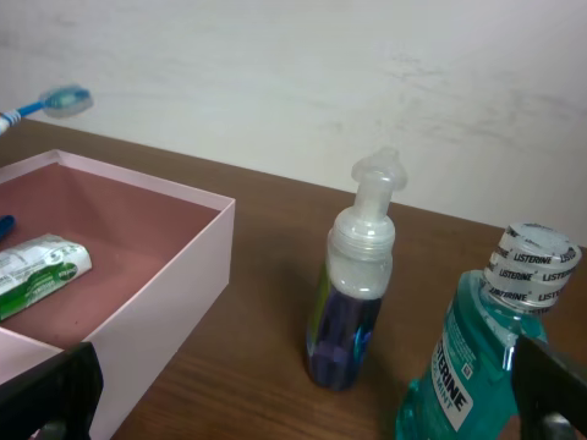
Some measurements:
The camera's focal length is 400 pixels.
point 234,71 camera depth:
23.0 inches.
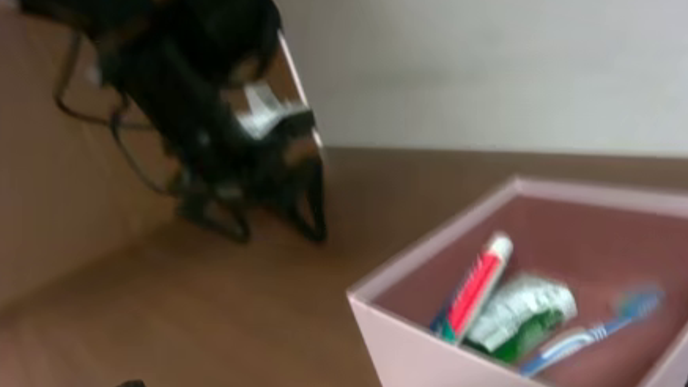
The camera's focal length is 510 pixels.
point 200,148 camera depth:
16.2 inches.
